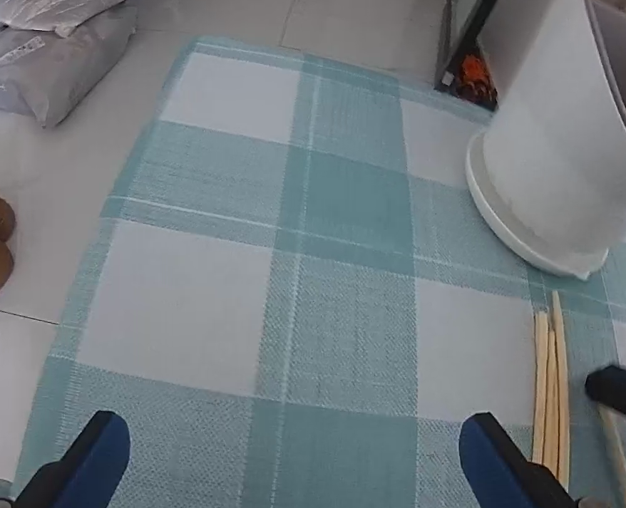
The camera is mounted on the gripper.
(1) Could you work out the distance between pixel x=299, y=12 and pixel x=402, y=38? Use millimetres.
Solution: 299 mm
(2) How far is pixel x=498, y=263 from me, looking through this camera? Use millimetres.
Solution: 233 mm
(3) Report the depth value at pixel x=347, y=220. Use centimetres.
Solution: 22.3 cm
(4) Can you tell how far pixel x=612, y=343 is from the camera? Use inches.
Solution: 8.8 in
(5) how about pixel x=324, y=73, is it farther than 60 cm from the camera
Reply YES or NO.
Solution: NO
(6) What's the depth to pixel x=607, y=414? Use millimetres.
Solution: 194 mm
